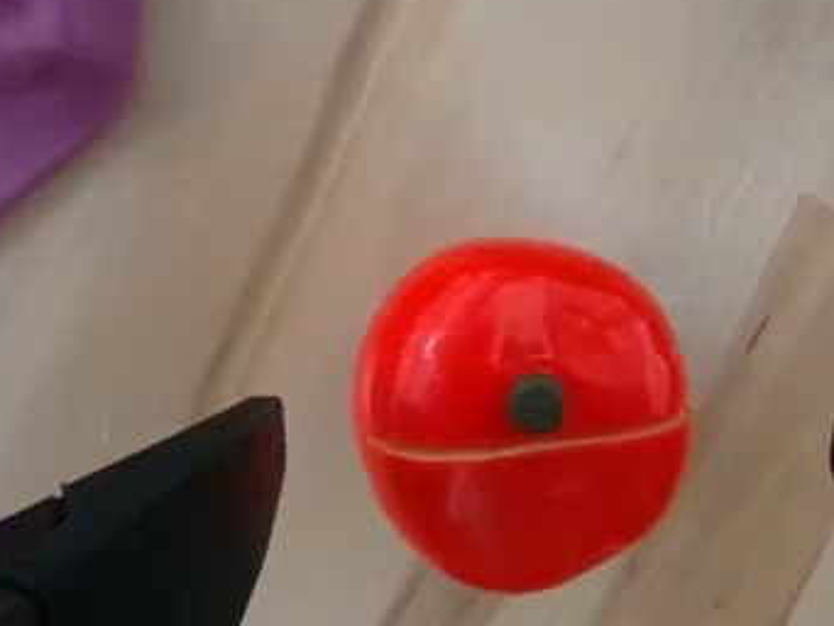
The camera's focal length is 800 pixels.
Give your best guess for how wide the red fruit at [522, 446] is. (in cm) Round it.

I'd estimate 5 centimeters.

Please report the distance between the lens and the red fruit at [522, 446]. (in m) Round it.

It's 0.12 meters away.

